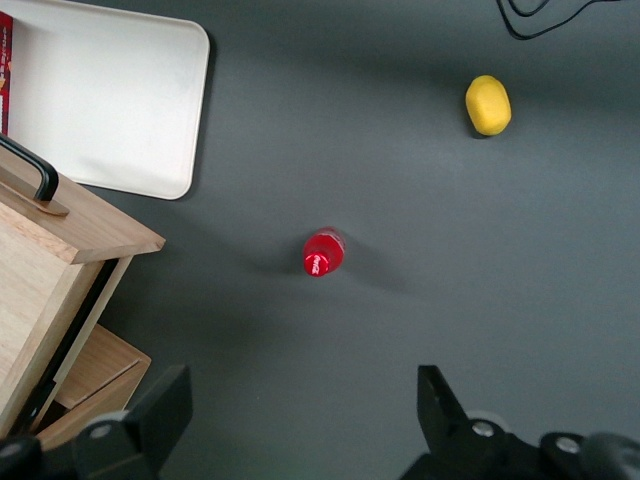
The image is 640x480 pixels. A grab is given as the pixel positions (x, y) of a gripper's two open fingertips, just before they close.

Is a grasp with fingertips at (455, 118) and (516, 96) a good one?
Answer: Yes

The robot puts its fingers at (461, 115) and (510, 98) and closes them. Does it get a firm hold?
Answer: Yes

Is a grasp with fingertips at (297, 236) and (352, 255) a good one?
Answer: No

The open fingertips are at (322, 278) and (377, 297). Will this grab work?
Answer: No

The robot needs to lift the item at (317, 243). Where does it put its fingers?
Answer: [[320, 228], [323, 290]]

